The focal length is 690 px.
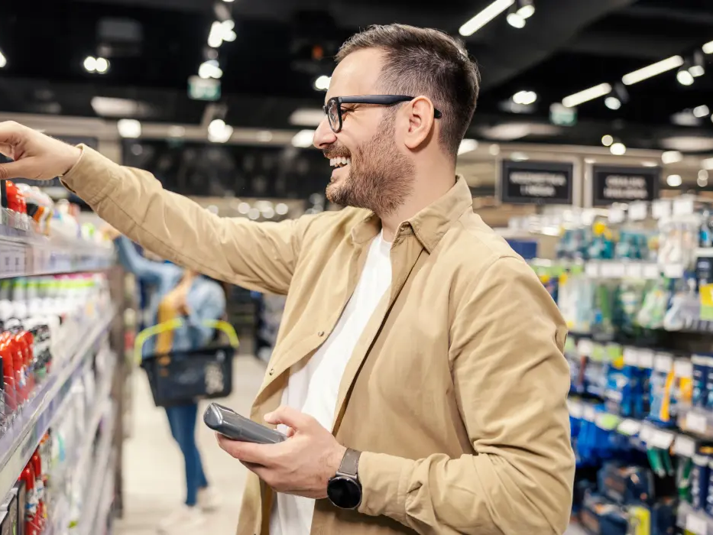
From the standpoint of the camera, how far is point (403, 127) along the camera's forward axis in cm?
142

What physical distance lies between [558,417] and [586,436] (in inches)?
132

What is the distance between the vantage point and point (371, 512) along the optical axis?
117cm

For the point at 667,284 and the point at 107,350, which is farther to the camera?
the point at 107,350

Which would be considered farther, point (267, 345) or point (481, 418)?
point (267, 345)

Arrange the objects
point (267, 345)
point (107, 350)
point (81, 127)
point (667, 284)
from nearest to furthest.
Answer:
point (667, 284)
point (107, 350)
point (81, 127)
point (267, 345)

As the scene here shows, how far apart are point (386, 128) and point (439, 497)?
28.7 inches

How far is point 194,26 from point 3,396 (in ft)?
20.8

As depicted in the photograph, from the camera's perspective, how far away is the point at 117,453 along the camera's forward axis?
435 centimetres

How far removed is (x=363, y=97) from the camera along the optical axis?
1410 mm

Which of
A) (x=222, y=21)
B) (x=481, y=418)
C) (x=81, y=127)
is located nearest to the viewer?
(x=481, y=418)

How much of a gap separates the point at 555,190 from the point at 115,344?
14.9ft

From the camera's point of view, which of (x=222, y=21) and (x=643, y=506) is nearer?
(x=643, y=506)

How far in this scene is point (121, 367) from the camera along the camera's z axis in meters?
4.59

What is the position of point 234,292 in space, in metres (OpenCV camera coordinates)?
(-2.60, 0.53, 14.71)

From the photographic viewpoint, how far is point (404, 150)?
1432 millimetres

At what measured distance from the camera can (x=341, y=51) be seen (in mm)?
1530

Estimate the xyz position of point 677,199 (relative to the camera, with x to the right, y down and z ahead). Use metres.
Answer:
(1.58, -0.34, 3.38)

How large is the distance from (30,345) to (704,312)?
8.58 feet

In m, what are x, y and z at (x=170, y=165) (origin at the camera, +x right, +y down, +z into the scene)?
(-2.44, -1.34, 9.04)

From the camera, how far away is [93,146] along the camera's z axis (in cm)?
521

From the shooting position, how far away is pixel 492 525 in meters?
1.13

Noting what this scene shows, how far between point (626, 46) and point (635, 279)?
4563 mm
